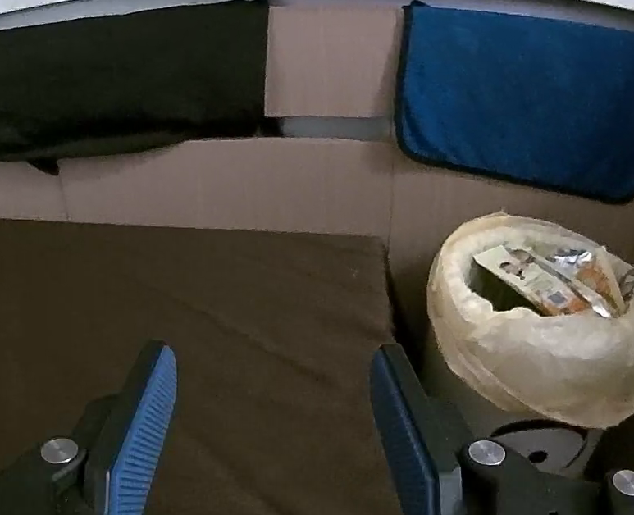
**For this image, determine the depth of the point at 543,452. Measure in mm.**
Somewhere near 433mm.

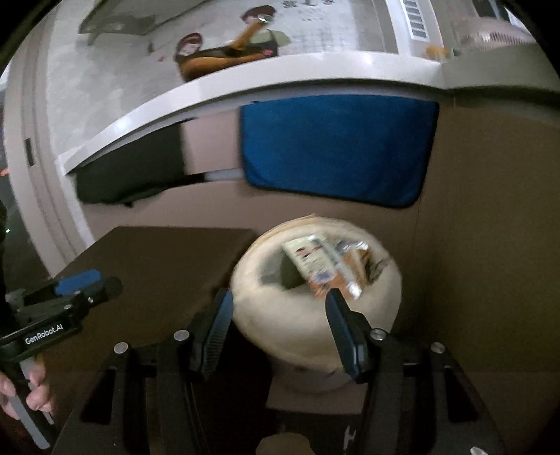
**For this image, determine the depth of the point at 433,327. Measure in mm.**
Somewhere near 354mm.

